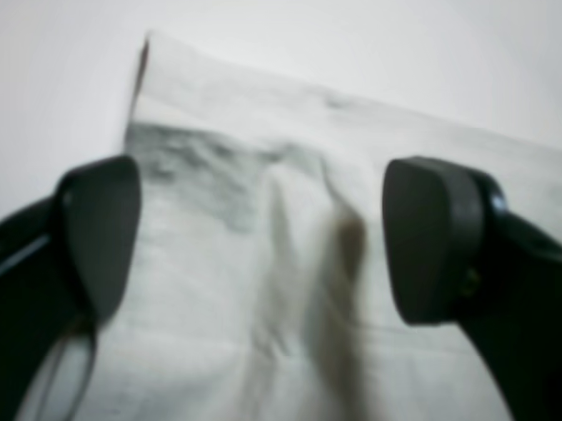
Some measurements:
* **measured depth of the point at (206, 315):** 12 centimetres.
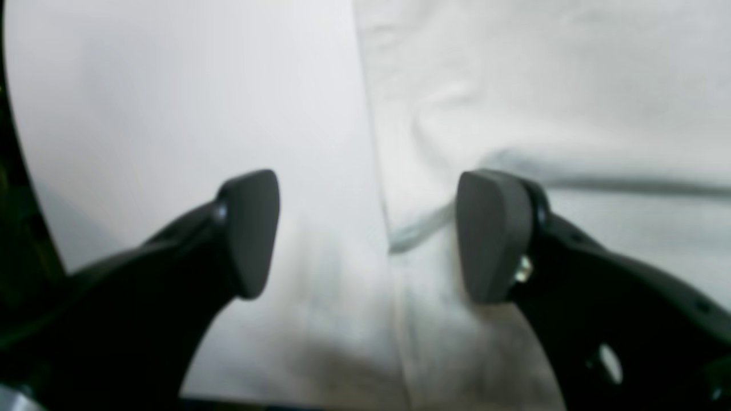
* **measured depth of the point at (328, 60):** 16 centimetres.
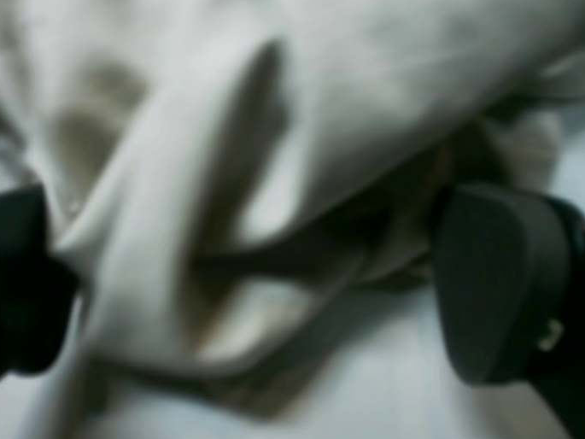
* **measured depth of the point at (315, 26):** 8 centimetres.
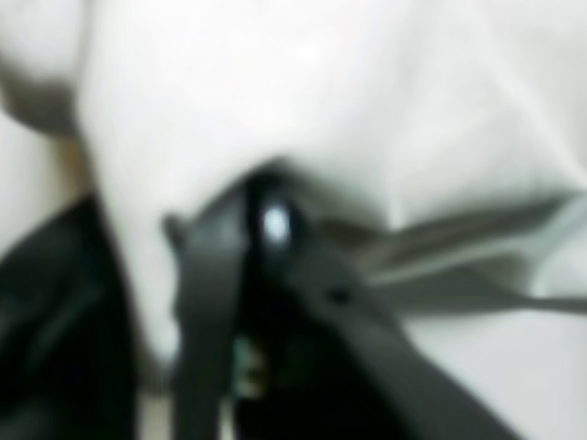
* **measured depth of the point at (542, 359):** 18 centimetres.
